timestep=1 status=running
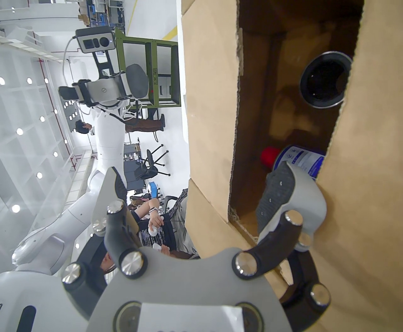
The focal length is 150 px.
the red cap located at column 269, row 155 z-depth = 24 cm.
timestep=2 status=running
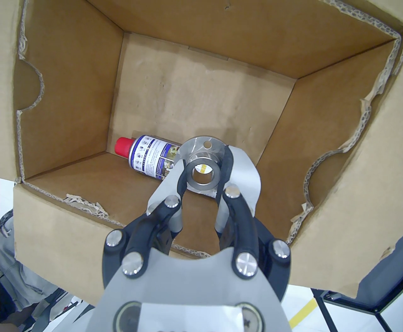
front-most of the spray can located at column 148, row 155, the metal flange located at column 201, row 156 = The metal flange.
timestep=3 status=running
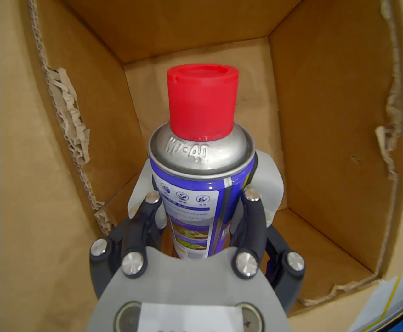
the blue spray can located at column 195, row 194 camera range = 8 cm.
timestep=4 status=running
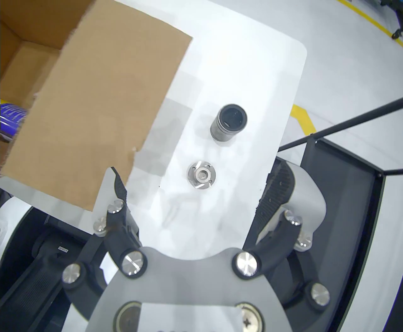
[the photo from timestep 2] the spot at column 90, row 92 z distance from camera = 22 cm.
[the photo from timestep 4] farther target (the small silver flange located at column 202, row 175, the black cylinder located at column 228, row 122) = The small silver flange.
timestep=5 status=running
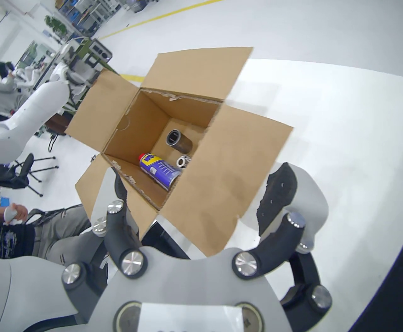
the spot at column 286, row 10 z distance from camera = 133 cm.
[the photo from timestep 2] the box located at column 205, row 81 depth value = 24 cm.
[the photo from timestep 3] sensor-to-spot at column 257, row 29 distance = 19 cm.
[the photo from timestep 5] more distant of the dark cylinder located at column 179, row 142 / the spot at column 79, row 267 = The dark cylinder located at column 179, row 142.
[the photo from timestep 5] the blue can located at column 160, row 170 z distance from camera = 42 cm.
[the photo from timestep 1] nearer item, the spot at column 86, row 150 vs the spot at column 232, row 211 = The spot at column 232, row 211.
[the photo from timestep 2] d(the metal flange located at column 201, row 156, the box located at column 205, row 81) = 18 cm.
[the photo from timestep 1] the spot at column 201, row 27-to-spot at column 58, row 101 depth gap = 514 cm.
